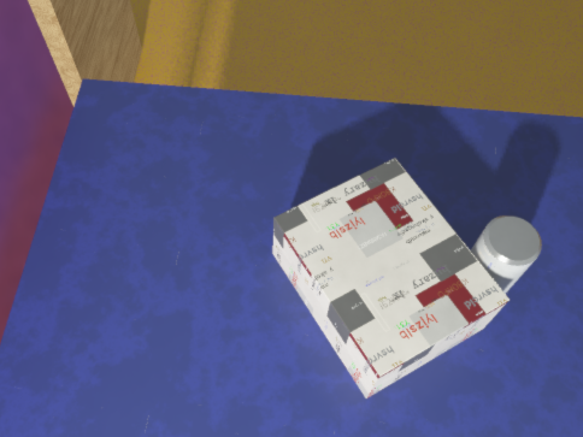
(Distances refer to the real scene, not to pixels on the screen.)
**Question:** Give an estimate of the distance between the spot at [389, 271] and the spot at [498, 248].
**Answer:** about 0.12 m

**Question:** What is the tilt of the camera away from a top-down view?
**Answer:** about 31 deg

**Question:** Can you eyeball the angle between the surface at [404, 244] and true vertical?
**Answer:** about 90 deg

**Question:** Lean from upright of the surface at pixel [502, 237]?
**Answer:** about 90 deg

